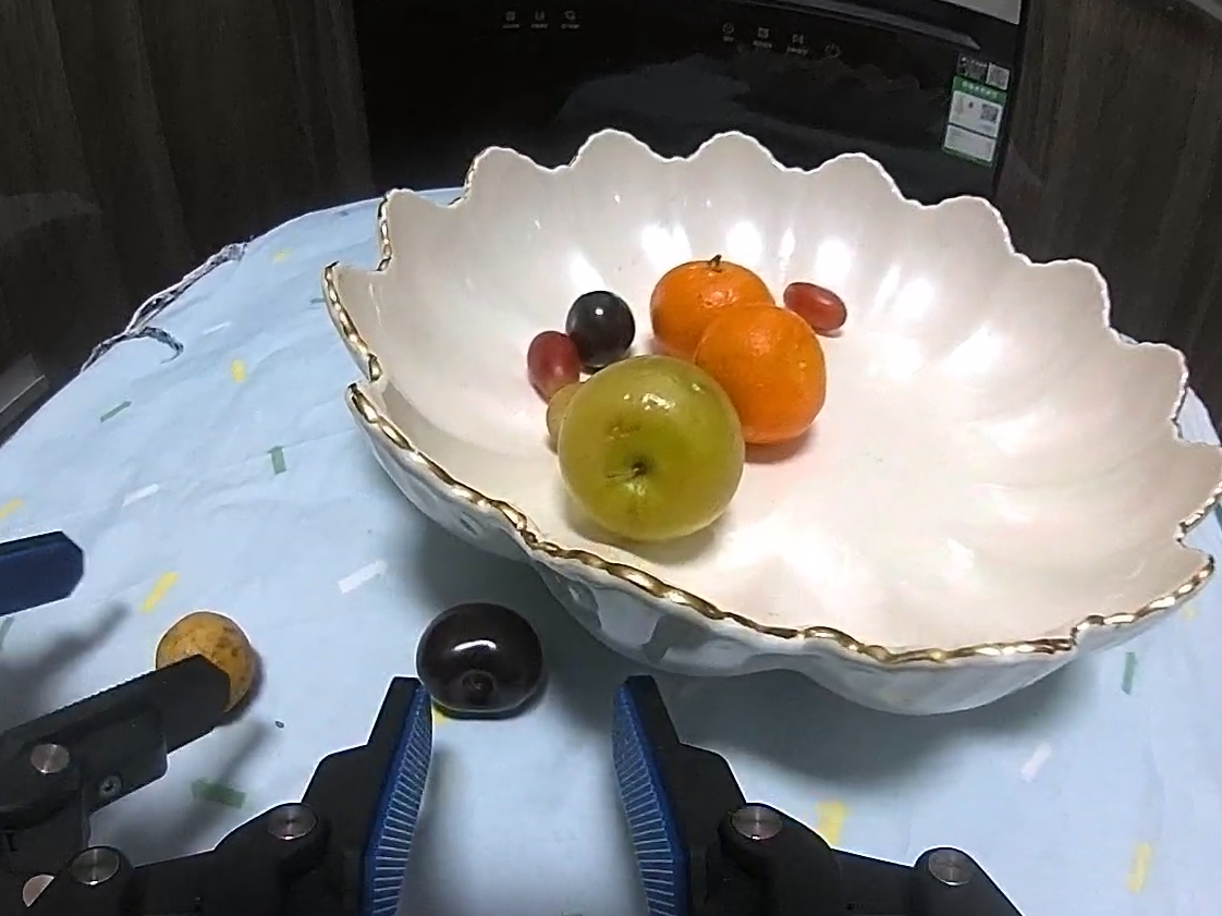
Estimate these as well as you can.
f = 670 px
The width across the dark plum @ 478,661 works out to 3 cm.
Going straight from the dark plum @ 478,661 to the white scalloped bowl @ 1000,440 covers 20 cm.
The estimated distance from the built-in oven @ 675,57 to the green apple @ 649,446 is 46 cm.
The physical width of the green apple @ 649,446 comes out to 5 cm.
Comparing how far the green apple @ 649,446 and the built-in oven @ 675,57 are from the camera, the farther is the built-in oven.
